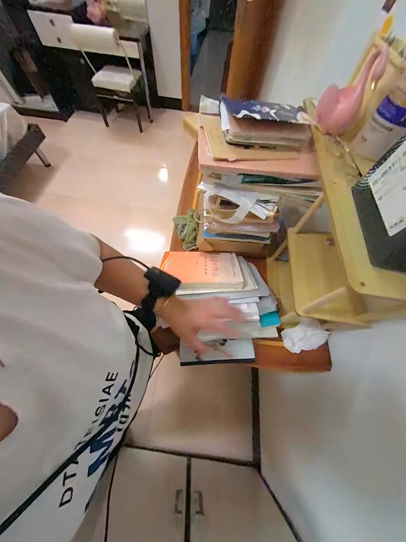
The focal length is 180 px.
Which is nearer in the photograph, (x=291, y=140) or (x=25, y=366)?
(x=25, y=366)

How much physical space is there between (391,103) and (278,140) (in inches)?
7.95

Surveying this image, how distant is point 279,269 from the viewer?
585mm

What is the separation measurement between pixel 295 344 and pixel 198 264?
0.356 metres

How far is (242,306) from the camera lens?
460mm

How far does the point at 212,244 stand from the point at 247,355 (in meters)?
0.337

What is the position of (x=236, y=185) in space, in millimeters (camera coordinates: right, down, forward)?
(82, -209, 435)

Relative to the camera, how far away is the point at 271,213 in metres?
0.423

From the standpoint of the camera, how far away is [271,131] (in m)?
0.390

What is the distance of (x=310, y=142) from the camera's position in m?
0.412

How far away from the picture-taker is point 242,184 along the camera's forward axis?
43.5 cm

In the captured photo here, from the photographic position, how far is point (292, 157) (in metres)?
0.424

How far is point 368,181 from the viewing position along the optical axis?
31.8 cm

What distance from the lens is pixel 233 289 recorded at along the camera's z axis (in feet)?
1.610

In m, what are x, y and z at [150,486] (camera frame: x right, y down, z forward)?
(-0.184, 0.757, 0.629)

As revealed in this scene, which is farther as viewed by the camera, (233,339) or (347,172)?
(233,339)

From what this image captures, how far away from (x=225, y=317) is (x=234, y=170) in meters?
0.319

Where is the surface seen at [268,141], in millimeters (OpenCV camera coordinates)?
(148, -292, 405)

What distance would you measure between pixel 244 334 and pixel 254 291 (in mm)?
119

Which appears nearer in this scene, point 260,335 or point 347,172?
point 347,172

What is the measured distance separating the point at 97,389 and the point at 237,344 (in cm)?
35.0
